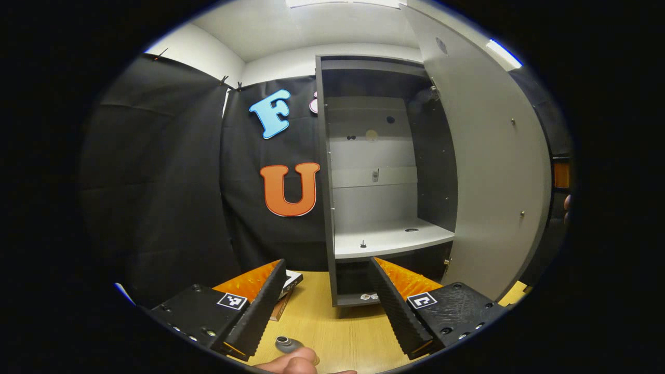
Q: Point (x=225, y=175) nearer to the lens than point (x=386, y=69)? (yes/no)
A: No.
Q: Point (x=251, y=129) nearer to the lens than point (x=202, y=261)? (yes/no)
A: No.
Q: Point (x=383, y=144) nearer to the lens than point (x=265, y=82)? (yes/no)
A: Yes.
